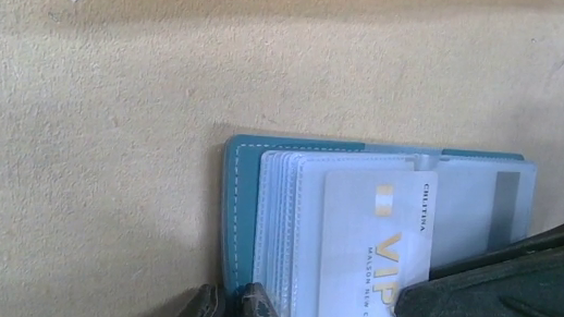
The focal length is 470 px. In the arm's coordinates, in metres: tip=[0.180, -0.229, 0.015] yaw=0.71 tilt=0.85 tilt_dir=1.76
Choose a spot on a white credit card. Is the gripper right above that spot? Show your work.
White credit card: pixel (380, 202)
Spot straight below the gripper: (222, 290)
Offset right in the image ≈ 0.057 m
Offset up in the image ≈ 0.028 m
Image right, in the arm's axes = (cos(yaw), sin(yaw)) = (cos(0.71), sin(0.71)) = (0.758, 0.652)
Image up, in the arm's axes = (-sin(yaw), cos(yaw)) = (-0.652, 0.758)
Move = offset right * image right + offset up * image up = 0.057 * (0.758, 0.652) + 0.028 * (-0.652, 0.758) = (0.025, 0.058) m
Target = tip + move = (0.180, -0.229) + (0.025, 0.058) = (0.205, -0.171) m
Distance to move = sqrt(0.025^2 + 0.058^2) = 0.063 m
Lined up (within 0.02 m)? 0.063 >= 0.02, so no
